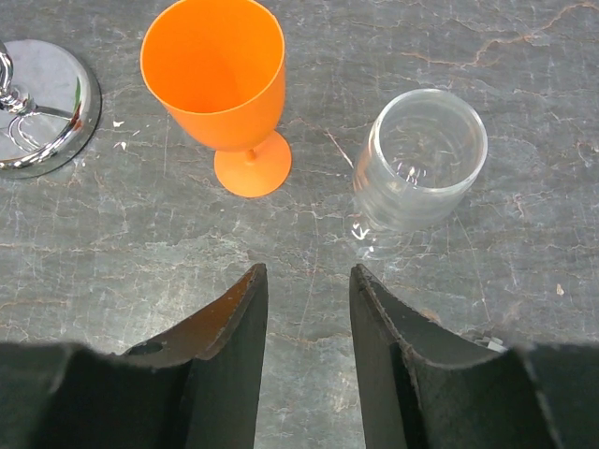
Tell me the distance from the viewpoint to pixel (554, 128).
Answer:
Roughly 0.393 m.
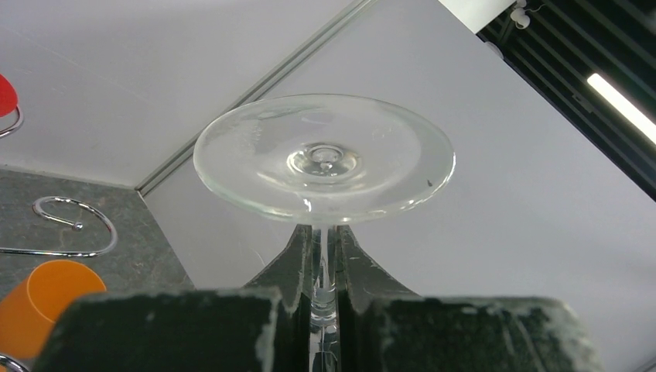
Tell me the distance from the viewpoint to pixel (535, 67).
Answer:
Roughly 2.284 m.
